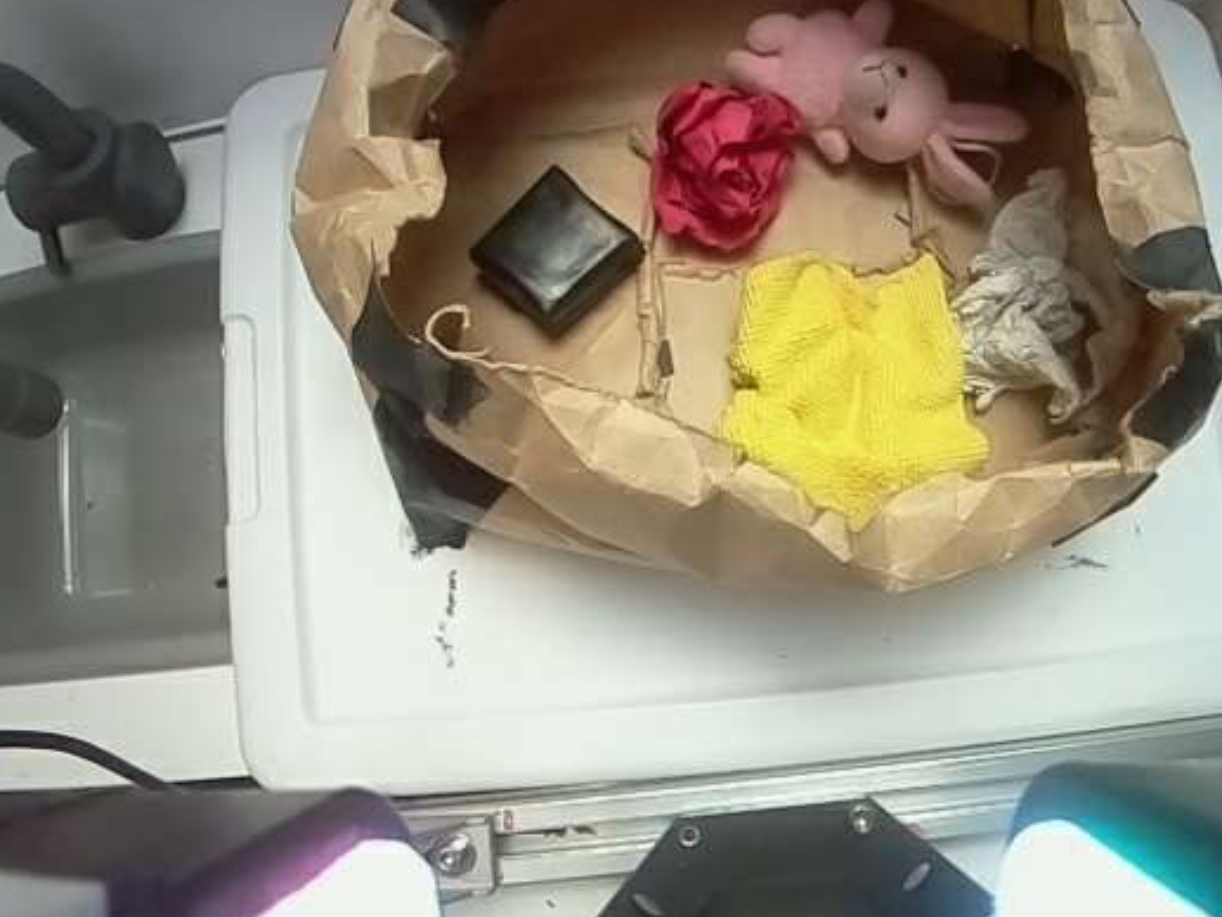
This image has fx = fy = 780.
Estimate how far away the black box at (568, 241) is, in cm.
29.0
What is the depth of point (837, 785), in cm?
28.7
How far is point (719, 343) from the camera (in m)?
0.30
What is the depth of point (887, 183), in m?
0.31
